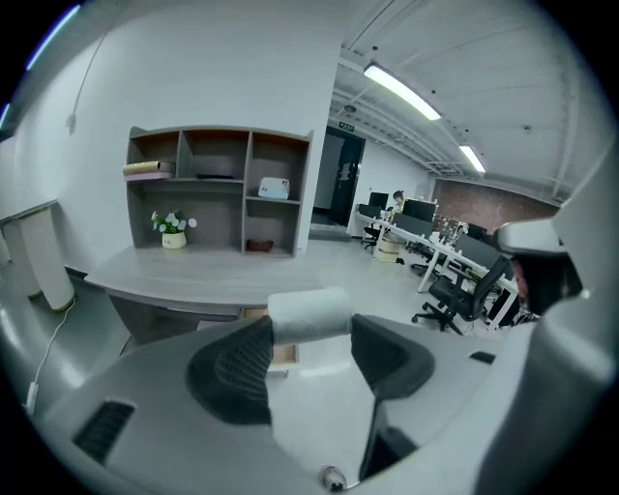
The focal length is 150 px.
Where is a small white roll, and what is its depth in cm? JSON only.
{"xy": [309, 314], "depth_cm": 6.9}
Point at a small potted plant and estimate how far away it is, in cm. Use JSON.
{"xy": [174, 231], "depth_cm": 55.1}
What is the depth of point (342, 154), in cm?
369.6
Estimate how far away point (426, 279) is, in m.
1.799
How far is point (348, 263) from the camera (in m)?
2.471
